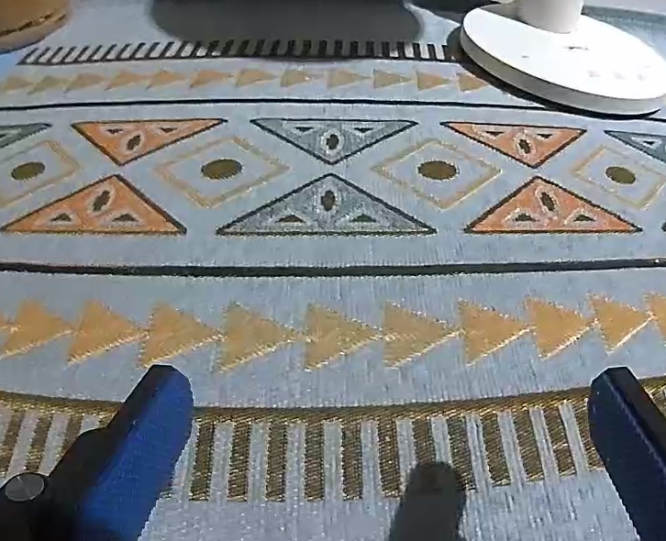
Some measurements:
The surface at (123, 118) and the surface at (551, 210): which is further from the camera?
The surface at (123, 118).
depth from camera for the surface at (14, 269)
199 mm.
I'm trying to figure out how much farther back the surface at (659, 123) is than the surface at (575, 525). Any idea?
166 mm.
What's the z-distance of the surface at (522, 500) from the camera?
144 mm.
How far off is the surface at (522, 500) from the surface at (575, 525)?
18 mm.
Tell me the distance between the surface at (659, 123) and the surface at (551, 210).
142 mm.
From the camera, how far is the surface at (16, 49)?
349 mm.
